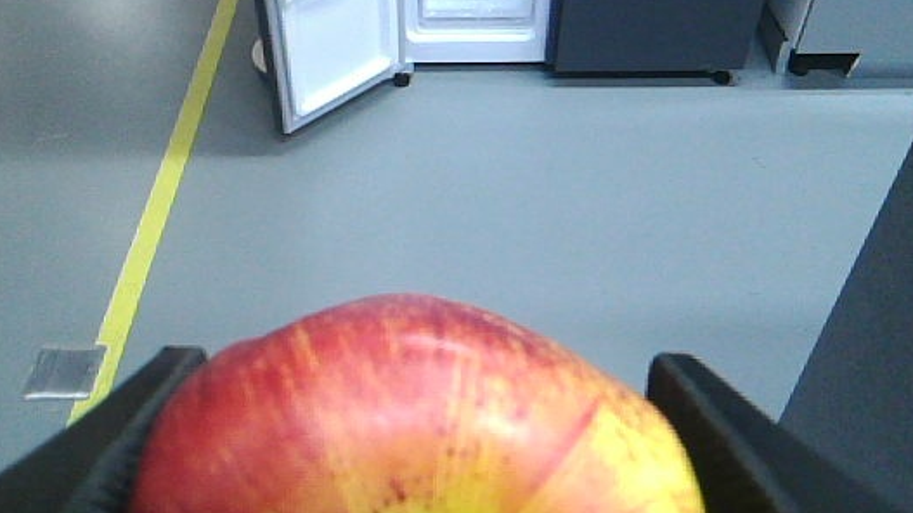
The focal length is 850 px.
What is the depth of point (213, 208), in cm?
180.7
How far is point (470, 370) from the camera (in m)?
0.091
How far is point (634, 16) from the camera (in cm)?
200.6
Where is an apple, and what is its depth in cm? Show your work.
Position in the image: (395, 467)
Opposite edges: (139, 467), (690, 467)
Size in pixels = 690 - 139 = 551 px
Real size ~ 5.9 cm
Depth = focal length * real size / size in pixels = 850 * 5.9 / 551 = 9.1 cm
